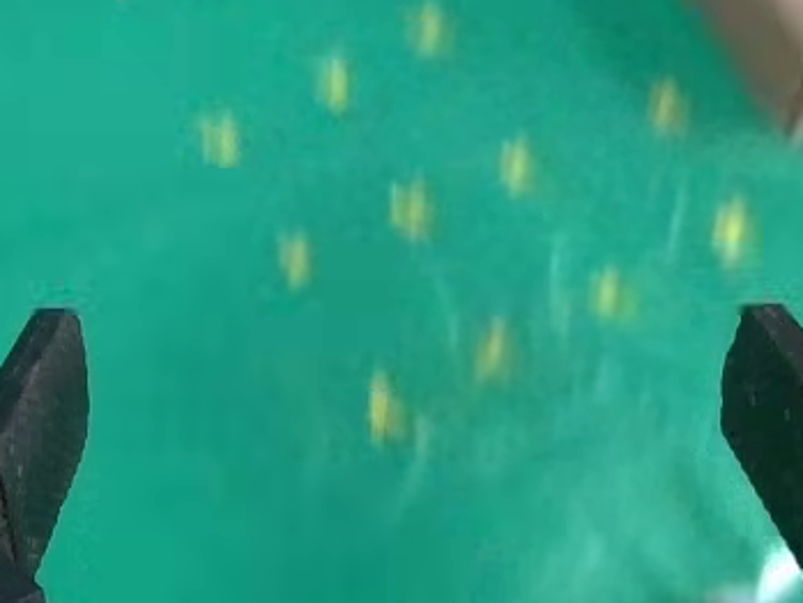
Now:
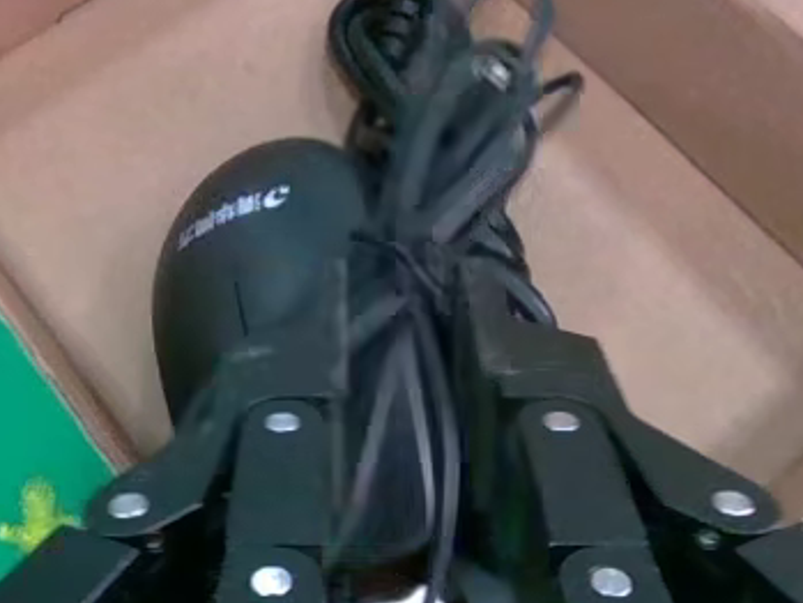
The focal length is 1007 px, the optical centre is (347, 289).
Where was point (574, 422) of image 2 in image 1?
on the gripper
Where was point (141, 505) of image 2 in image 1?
on the gripper
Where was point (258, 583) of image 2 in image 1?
on the gripper
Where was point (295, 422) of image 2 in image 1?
on the gripper
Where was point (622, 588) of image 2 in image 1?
on the gripper
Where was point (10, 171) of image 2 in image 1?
out of view
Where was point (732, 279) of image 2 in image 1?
out of view
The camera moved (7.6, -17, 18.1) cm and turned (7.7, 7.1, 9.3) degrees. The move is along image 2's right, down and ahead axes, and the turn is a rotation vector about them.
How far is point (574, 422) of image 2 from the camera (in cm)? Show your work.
In image 1: it moves with the camera, so can't triangulate
Depth by eye ≈ 11.1 cm
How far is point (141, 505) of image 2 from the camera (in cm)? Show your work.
In image 1: it moves with the camera, so can't triangulate
Depth by eye ≈ 9.8 cm
